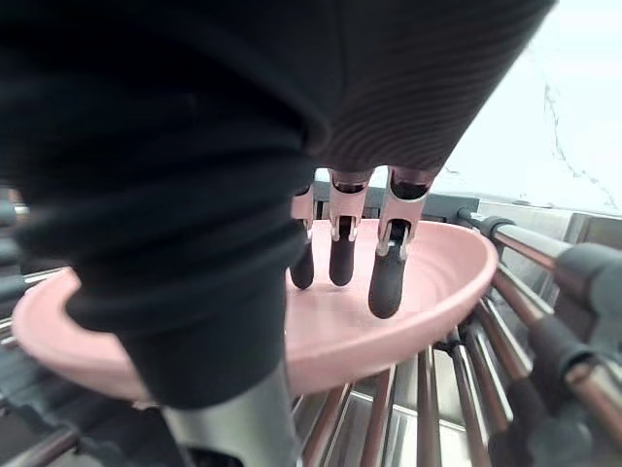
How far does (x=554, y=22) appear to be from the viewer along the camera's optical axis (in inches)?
12.14

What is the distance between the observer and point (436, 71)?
61mm

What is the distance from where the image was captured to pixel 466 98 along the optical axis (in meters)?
0.07

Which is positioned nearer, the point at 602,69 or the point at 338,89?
the point at 338,89

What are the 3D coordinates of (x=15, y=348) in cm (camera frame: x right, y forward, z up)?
(-12.8, 12.8, -4.6)

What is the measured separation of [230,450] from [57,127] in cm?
7.0

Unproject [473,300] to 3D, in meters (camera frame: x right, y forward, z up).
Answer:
(0.053, 0.093, -0.017)

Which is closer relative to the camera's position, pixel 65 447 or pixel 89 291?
pixel 89 291

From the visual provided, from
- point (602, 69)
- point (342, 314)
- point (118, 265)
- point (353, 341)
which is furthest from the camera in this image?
point (602, 69)

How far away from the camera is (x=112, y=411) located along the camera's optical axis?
107 millimetres

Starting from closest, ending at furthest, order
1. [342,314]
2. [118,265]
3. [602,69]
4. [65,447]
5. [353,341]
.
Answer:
[118,265] < [353,341] < [65,447] < [342,314] < [602,69]

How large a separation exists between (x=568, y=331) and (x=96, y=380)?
0.420ft

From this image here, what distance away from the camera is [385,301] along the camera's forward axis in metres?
0.13

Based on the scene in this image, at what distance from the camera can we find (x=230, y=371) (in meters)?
0.06

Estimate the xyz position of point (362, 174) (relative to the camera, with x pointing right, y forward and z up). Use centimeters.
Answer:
(2.3, 11.4, 2.8)

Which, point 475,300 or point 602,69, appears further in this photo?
point 602,69

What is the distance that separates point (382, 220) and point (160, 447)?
0.382 ft

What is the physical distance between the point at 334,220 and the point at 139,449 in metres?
0.12

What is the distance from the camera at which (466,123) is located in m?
0.08

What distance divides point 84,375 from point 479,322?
0.433 feet

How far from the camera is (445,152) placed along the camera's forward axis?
91 millimetres

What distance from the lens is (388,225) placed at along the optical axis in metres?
0.13

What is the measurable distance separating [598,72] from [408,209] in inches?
14.62
